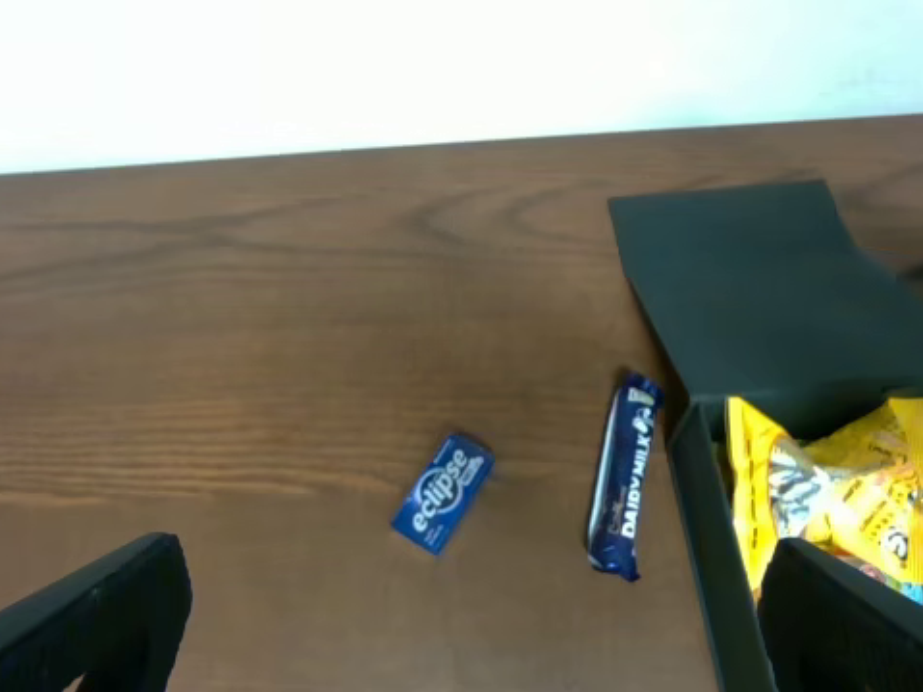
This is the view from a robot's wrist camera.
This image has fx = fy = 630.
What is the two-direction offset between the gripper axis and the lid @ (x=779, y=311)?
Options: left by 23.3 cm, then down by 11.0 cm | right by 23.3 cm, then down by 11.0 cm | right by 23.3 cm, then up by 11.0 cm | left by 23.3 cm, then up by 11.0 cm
right by 23.3 cm, then down by 11.0 cm
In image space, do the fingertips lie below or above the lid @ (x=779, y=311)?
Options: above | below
below
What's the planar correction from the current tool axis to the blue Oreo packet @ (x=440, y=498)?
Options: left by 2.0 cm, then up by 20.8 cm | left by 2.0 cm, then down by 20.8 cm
left by 2.0 cm, then down by 20.8 cm
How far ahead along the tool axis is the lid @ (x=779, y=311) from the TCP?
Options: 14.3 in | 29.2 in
14.3 in
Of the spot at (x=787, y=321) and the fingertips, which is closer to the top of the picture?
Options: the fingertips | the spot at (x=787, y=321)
the spot at (x=787, y=321)
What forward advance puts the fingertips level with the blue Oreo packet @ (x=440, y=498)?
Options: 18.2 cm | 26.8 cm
26.8 cm
